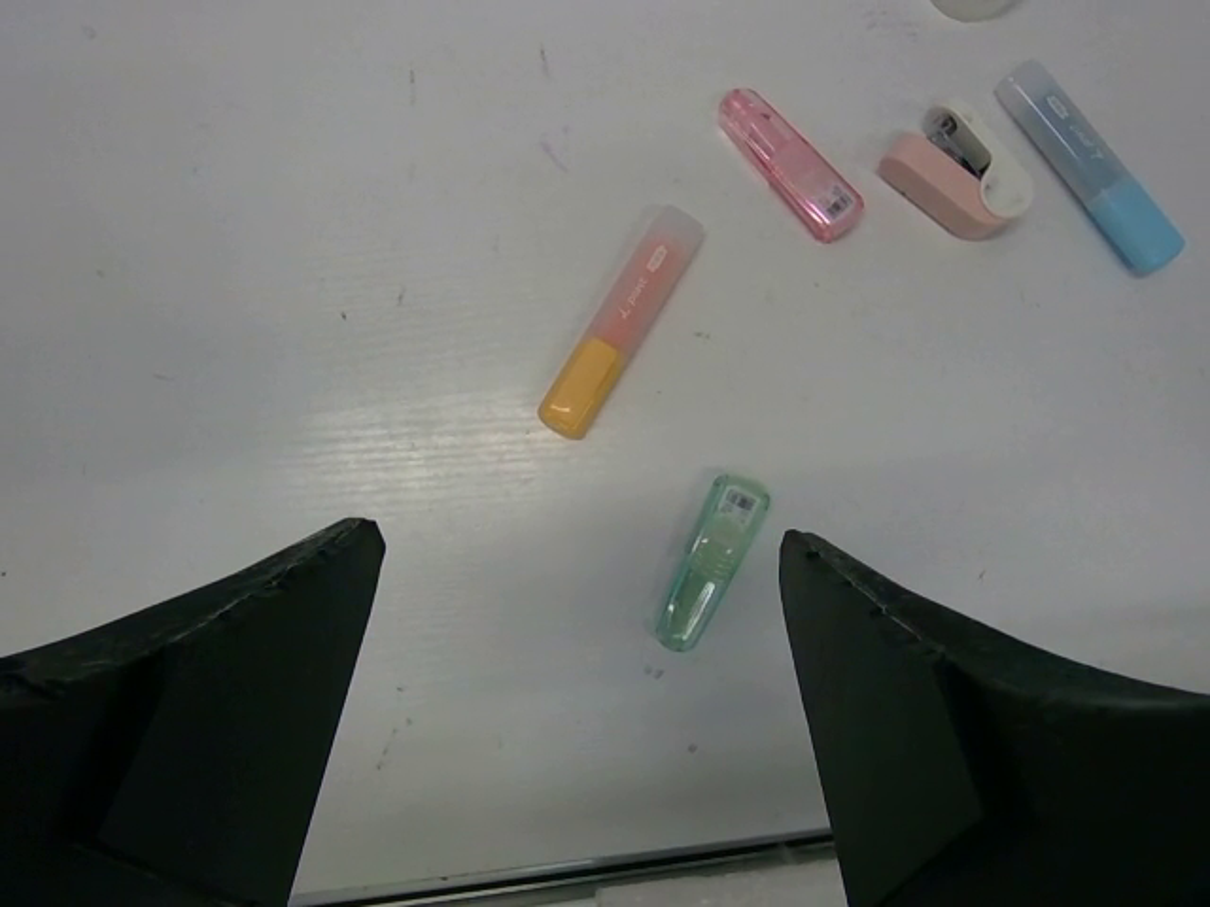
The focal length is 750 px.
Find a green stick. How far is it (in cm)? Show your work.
Location: (713, 560)
Opposite edges: (676, 651), (747, 478)
Size in the image = sqrt((747 - 676)^2 + (651 - 478)^2) = 187 px
Physical size ≈ 8.6 cm
Depth = focal length * physical size / size in the image = 750 * 8.6 / 187 = 34.5 cm
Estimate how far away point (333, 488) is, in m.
0.344
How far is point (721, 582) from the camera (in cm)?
34.0
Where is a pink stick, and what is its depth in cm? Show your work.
Location: (793, 165)
Opposite edges: (725, 96), (848, 229)
Size in the image = sqrt((848 - 725)^2 + (229 - 96)^2) = 181 px
Physical size ≈ 8.6 cm
Depth = focal length * physical size / size in the image = 750 * 8.6 / 181 = 35.6 cm
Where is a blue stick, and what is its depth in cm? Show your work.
Location: (1088, 138)
Opposite edges: (1011, 71), (1164, 263)
Size in the image = sqrt((1164 - 1011)^2 + (263 - 71)^2) = 246 px
Physical size ≈ 11.8 cm
Depth = focal length * physical size / size in the image = 750 * 11.8 / 246 = 36.0 cm
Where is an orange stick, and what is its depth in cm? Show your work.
Location: (622, 322)
Opposite edges: (554, 431), (688, 214)
Size in the image = sqrt((688 - 554)^2 + (431 - 214)^2) = 255 px
Physical size ≈ 11.9 cm
Depth = focal length * physical size / size in the image = 750 * 11.9 / 255 = 35.0 cm
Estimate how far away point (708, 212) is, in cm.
35.6
